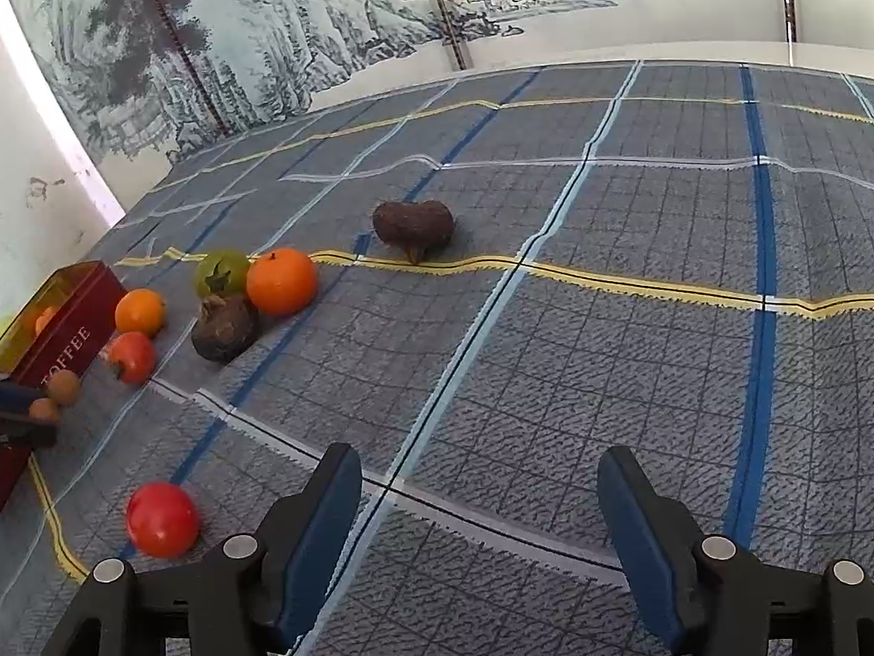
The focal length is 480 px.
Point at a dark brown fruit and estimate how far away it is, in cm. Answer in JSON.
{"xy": [412, 227], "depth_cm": 22.4}
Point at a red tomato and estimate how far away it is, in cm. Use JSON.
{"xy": [162, 520], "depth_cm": 13.7}
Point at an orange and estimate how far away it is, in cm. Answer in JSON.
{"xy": [282, 279], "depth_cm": 22.4}
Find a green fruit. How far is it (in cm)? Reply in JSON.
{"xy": [223, 273], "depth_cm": 24.6}
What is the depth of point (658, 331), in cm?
16.4
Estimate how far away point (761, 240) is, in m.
0.178
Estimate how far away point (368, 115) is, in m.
0.490
